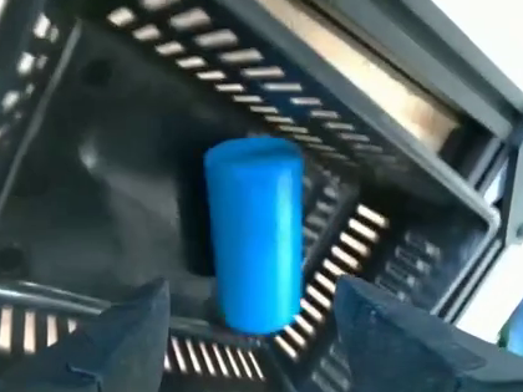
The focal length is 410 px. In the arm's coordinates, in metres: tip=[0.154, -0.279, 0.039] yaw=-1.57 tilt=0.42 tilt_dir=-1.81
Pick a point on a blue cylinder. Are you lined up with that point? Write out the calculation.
Blue cylinder: pixel (255, 235)
Going straight down, the gripper lands at: (195, 222)
Error right in the image ≈ 0.013 m
Error up in the image ≈ 0.002 m
Image right, in the arm's axes = (cos(yaw), sin(yaw)) = (cos(-1.57), sin(-1.57)) = (0.001, -1.000)
Image up, in the arm's axes = (-sin(yaw), cos(yaw)) = (1.000, 0.001)
Move = error right × image right + error up × image up = 0.013 × (0.001, -1.000) + 0.002 × (1.000, 0.001) = (0.002, -0.013) m
New position = tip + move = (0.154, -0.279) + (0.002, -0.013) = (0.156, -0.292) m
Distance to move = √(0.002² + (-0.013)²) = 0.013 m
Lined up (within 0.02 m)? 0.013 < 0.02, so yes
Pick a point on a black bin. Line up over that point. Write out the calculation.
Black bin: pixel (61, 186)
Going straight down, the gripper lands at: (195, 222)
Error right in the image ≈ -0.043 m
Error up in the image ≈ 0.021 m
Image right, in the arm's axes = (cos(yaw), sin(yaw)) = (cos(-1.57), sin(-1.57)) = (0.001, -1.000)
Image up, in the arm's axes = (-sin(yaw), cos(yaw)) = (1.000, 0.001)
Move = error right × image right + error up × image up = -0.043 × (0.001, -1.000) + 0.021 × (1.000, 0.001) = (0.021, 0.043) m
New position = tip + move = (0.154, -0.279) + (0.021, 0.043) = (0.175, -0.236) m
Distance to move = √(0.021² + 0.043²) = 0.048 m
Lined up already (within 0.02 m)? 0.048 ≥ 0.02, so no
